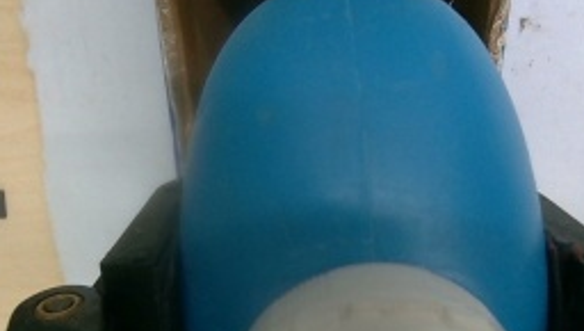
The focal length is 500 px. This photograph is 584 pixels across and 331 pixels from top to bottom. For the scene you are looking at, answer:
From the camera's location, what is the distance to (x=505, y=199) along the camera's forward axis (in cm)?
7.8

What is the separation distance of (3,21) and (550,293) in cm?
35.2

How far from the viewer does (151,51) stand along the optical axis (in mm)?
315

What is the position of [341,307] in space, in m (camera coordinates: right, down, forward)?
(0.006, 0.017, 0.060)

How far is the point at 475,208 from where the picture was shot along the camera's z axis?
0.246 feet

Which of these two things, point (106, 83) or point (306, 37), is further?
point (106, 83)

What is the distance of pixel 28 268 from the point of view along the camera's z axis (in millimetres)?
367

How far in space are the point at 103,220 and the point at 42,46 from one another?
12.1 cm

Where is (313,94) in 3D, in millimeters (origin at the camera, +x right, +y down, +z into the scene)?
(3, -11, 77)

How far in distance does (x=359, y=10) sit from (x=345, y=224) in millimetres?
38

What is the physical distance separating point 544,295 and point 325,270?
0.127 ft

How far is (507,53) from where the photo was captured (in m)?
0.296

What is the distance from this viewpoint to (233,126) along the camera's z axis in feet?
0.265

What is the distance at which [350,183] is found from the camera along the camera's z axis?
72 millimetres

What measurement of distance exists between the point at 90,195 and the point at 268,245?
0.301 metres

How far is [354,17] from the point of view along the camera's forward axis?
0.278 ft

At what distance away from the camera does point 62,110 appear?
32.8 centimetres

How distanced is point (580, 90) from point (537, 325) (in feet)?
0.884

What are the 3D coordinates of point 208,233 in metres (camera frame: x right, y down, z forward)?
(-0.013, 0.011, 0.079)
